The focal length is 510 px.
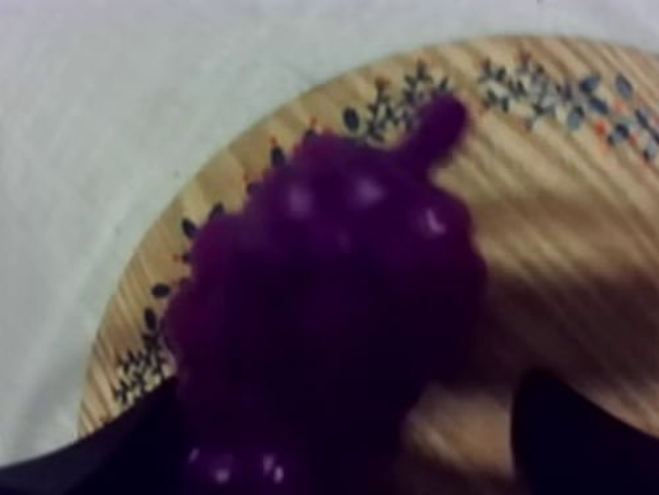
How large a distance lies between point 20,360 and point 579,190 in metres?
0.237

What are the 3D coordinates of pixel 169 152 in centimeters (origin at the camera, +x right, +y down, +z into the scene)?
(-5.8, -3.4, 17.5)

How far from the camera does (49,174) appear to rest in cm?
19.6

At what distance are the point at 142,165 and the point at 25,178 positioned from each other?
74 millimetres

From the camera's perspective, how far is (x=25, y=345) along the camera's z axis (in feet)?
0.659

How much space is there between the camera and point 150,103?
0.178m

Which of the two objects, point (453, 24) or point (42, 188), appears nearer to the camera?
point (453, 24)

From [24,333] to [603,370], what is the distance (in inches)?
9.07

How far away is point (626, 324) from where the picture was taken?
0.125 meters

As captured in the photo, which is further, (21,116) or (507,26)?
(21,116)

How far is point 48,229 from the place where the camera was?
0.197 meters

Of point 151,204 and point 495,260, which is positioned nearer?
point 495,260

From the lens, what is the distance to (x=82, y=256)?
0.620 ft

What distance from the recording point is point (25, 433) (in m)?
0.202

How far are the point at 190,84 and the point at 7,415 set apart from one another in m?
0.182

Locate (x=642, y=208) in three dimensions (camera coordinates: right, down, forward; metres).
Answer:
(0.088, -0.011, 0.124)

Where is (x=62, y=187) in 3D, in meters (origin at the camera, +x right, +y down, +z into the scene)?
(-0.113, -0.025, 0.193)

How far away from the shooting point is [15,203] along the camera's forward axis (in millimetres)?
205

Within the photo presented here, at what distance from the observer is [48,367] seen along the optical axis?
19.6 centimetres

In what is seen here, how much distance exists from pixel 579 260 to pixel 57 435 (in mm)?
219

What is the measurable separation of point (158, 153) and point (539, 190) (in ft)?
0.426
